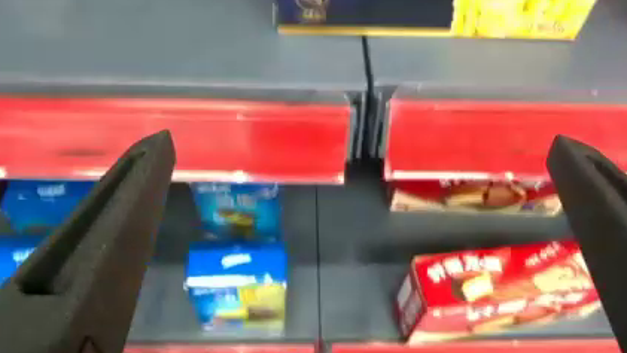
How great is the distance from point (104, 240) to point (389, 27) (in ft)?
0.619

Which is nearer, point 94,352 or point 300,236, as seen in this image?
point 94,352

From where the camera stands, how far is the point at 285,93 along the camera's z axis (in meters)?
0.223

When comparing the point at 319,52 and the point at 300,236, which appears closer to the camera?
the point at 319,52

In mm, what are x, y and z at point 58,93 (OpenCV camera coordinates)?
(-117, -38, 225)

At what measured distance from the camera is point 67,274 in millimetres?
83

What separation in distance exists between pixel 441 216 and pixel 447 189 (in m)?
0.044

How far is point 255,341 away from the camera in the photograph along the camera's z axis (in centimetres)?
54.4

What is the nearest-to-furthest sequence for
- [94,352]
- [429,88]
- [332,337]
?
[94,352] → [429,88] → [332,337]

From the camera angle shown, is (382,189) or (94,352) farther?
(382,189)

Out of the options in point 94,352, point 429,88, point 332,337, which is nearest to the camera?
point 94,352

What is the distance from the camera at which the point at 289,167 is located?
23.9cm

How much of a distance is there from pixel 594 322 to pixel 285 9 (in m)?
0.545

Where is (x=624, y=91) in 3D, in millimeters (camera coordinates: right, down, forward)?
(149, -41, 225)

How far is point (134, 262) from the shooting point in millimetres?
99

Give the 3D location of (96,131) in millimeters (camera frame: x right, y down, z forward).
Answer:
(-101, -21, 228)

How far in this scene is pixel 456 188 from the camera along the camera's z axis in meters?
0.604

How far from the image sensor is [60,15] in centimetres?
24.7

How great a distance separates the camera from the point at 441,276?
0.490 metres

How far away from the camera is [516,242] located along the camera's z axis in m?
0.615

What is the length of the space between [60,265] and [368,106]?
6.57 inches

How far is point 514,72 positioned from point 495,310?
0.342 m

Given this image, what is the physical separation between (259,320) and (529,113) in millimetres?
391
